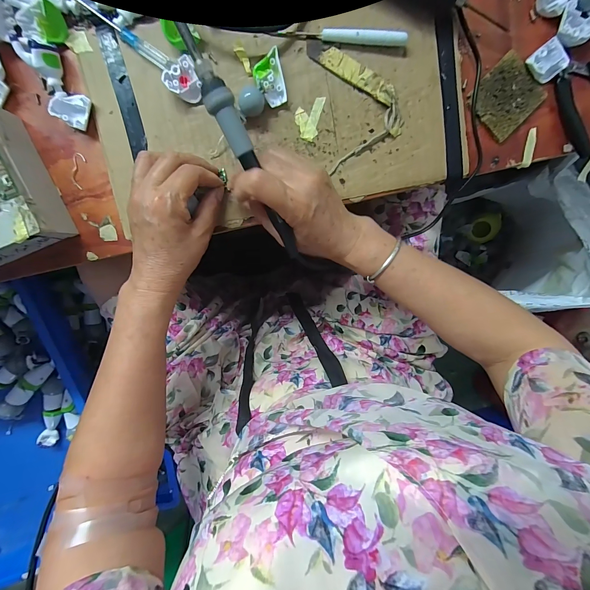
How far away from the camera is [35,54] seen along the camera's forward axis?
25.7 centimetres

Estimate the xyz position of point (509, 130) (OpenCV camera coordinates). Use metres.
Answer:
(0.221, -0.169, 0.300)

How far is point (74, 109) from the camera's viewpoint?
0.927 ft

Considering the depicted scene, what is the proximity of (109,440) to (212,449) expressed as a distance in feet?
0.390

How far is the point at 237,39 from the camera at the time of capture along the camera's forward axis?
0.277 meters

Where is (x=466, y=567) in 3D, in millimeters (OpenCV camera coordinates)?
(77, 123, 131)

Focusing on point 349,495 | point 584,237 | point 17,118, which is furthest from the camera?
point 584,237

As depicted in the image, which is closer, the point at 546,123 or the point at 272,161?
the point at 272,161

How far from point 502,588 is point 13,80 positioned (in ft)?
1.680

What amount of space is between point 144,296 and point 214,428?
0.594 ft

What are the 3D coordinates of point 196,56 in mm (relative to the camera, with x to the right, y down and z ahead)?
(-70, -170, 208)

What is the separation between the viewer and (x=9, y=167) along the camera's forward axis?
0.252 meters

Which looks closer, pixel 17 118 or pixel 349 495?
pixel 349 495

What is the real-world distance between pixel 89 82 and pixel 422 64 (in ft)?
1.062

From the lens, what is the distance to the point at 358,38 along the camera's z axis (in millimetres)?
275

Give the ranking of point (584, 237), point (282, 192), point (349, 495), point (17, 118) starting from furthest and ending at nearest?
point (584, 237) > point (17, 118) > point (282, 192) > point (349, 495)

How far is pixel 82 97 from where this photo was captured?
273 millimetres

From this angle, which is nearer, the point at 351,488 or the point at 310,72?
the point at 351,488

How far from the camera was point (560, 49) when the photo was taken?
281 mm

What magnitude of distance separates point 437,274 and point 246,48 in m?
0.285

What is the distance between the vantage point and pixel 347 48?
28.3 centimetres

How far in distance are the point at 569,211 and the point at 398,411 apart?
1.332 ft

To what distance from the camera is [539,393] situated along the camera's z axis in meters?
0.230
